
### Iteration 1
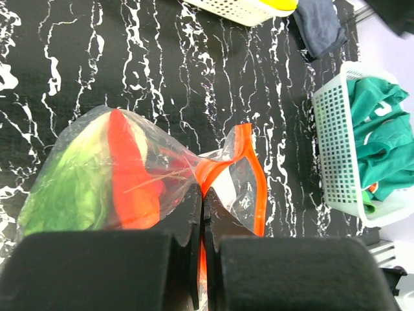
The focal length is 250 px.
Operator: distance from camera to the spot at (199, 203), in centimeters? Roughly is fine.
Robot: 11 cm
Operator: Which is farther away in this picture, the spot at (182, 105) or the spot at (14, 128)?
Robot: The spot at (182, 105)
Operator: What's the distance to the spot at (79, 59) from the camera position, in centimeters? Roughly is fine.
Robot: 35 cm

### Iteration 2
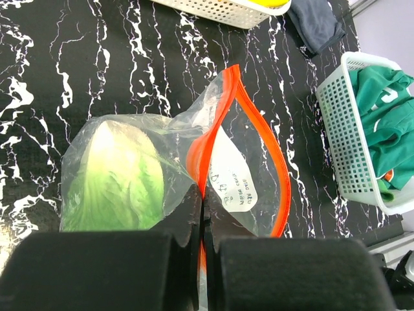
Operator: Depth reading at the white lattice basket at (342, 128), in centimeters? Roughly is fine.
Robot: 55 cm
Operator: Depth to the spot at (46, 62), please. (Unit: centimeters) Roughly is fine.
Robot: 34 cm
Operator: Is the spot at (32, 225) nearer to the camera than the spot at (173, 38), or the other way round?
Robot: The spot at (32, 225)

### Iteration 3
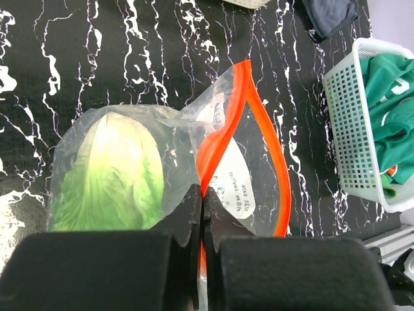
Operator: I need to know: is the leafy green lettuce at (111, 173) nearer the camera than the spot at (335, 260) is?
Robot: No

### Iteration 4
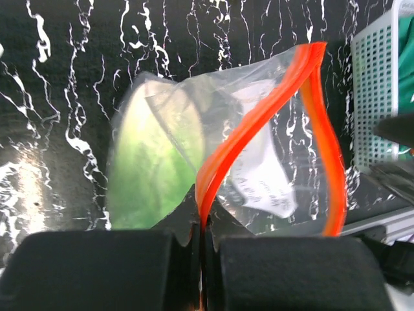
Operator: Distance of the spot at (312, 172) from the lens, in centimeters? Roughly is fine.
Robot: 49 cm

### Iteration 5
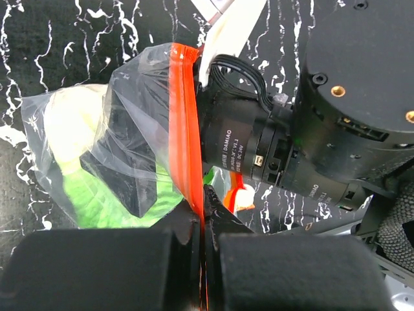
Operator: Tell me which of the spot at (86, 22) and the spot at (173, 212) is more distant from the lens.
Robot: The spot at (86, 22)
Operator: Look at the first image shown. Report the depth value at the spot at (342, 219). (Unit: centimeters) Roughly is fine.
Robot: 63 cm

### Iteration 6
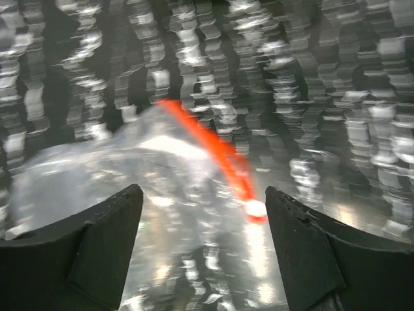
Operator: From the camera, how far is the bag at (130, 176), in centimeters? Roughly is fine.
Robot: 38 cm
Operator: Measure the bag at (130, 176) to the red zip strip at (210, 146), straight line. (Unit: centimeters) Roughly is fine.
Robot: 13 cm
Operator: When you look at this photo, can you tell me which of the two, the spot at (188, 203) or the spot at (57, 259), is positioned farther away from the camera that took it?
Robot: The spot at (188, 203)
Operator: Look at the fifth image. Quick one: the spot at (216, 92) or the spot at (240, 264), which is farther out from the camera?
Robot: The spot at (216, 92)
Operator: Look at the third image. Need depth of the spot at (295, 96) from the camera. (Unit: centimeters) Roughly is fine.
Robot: 54 cm
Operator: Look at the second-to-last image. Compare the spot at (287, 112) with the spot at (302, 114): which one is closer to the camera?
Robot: The spot at (302, 114)
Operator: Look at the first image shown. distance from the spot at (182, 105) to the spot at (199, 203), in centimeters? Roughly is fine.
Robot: 33 cm
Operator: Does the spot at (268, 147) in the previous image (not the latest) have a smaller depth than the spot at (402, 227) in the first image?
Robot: Yes
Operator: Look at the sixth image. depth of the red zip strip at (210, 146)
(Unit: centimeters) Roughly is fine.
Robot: 38 cm
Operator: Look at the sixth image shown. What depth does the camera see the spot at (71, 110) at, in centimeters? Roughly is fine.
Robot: 38 cm
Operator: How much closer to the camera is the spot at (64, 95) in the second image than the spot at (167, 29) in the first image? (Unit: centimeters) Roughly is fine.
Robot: 8 cm
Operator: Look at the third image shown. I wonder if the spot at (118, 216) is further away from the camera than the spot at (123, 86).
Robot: No
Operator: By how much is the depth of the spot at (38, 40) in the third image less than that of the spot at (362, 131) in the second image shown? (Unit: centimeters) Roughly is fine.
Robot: 18 cm
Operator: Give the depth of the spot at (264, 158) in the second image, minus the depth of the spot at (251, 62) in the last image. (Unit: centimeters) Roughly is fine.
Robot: 9 cm
